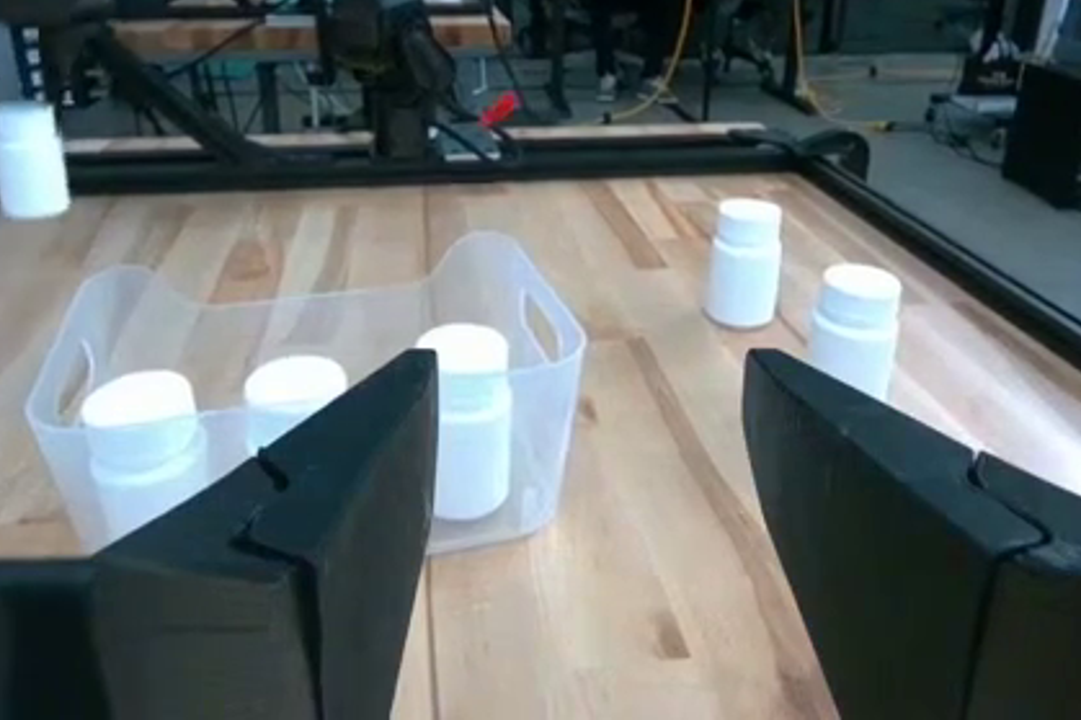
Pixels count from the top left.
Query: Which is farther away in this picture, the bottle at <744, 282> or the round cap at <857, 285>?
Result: The bottle.
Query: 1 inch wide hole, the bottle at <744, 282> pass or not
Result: Nope.
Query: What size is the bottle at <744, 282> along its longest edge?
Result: About 7.7 centimetres.
